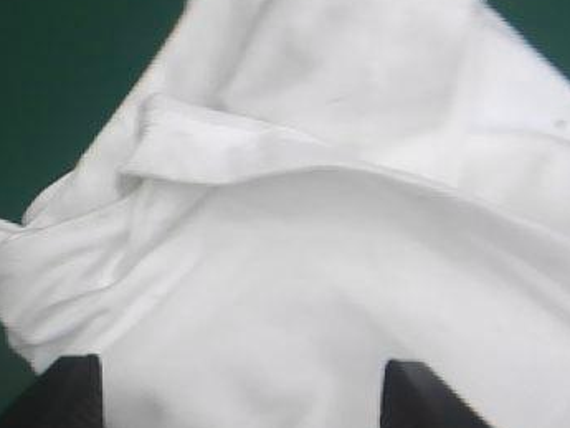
Compute the depth of the spot at pixel [536, 413] in camera coordinates. Reply in plain English.
The range from the camera to the spot at pixel [536, 413] is 23.4 centimeters.
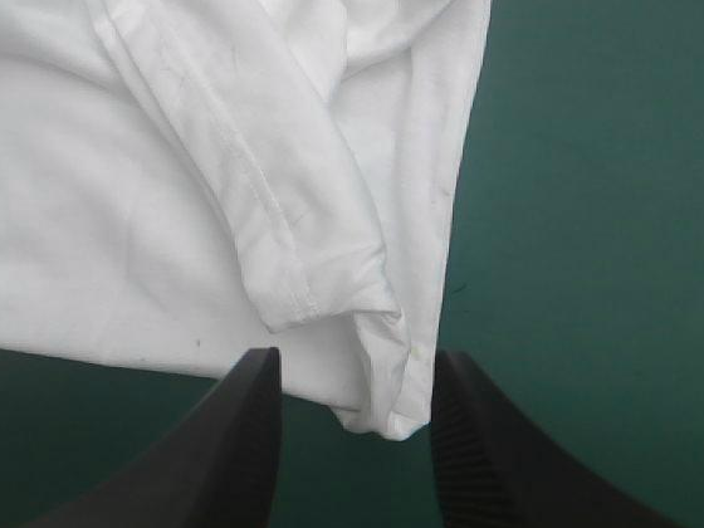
Compute the depth of the spot at pixel [572, 508] in camera coordinates. Reply in plain English.
The range from the camera to the spot at pixel [572, 508] is 7.2 centimeters.
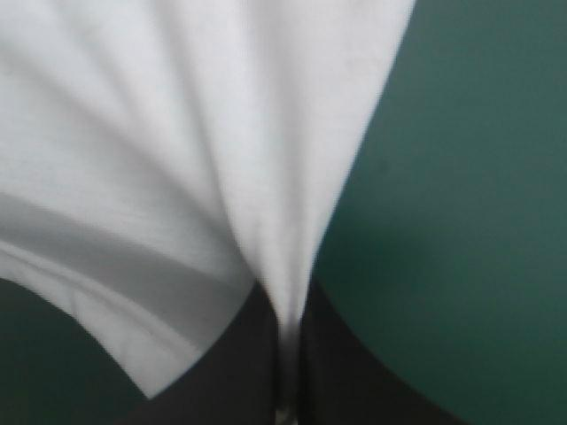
Compute the depth of the spot at pixel [483, 333] in camera coordinates. Reply in plain English.
The range from the camera to the spot at pixel [483, 333] is 16.2 centimeters.
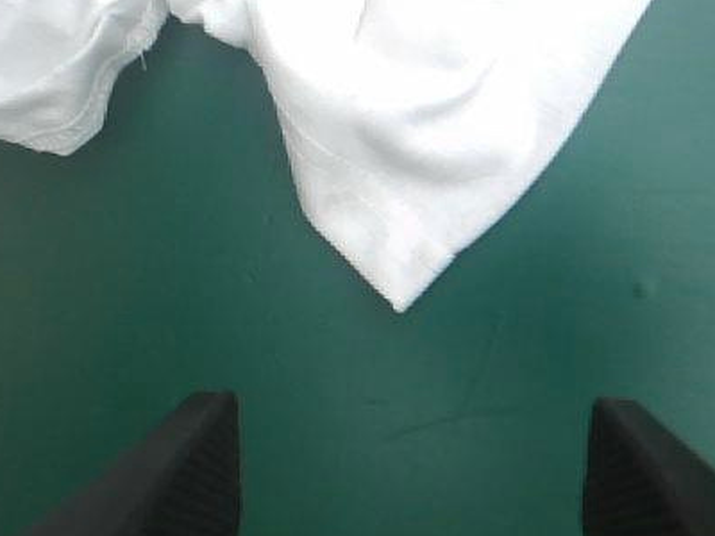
Compute the depth of the spot at pixel [260, 356] in camera coordinates. Reply in plain English.
The range from the camera to the spot at pixel [260, 356] is 23.8 centimeters.
